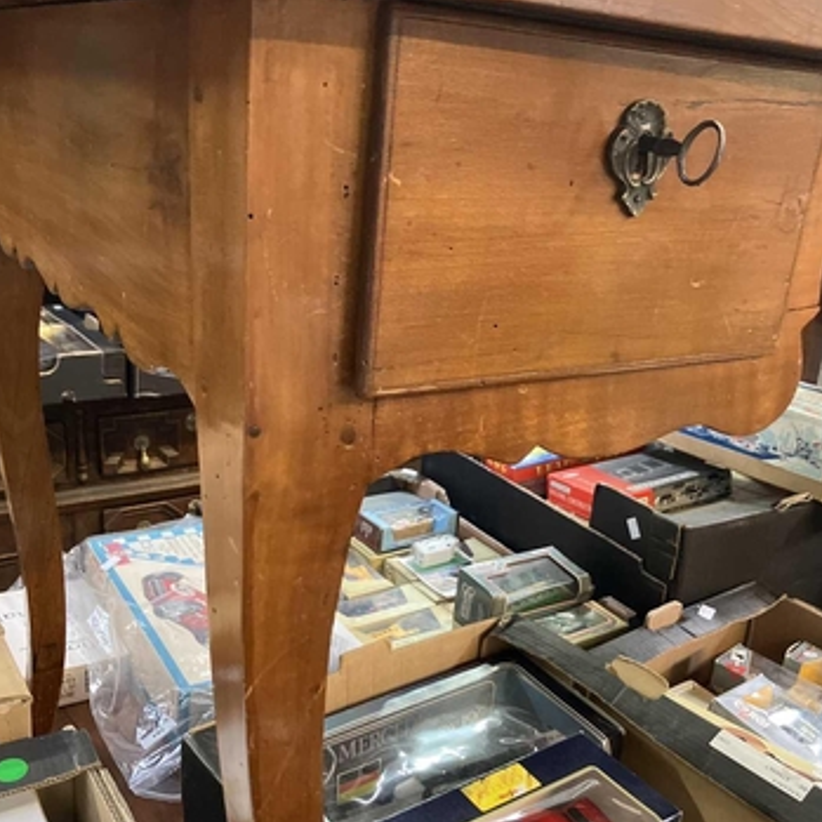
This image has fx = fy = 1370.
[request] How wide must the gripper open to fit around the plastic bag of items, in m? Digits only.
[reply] 0.280
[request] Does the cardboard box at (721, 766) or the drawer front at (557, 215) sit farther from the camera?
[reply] cardboard box
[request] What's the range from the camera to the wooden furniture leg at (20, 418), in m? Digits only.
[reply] 1.152
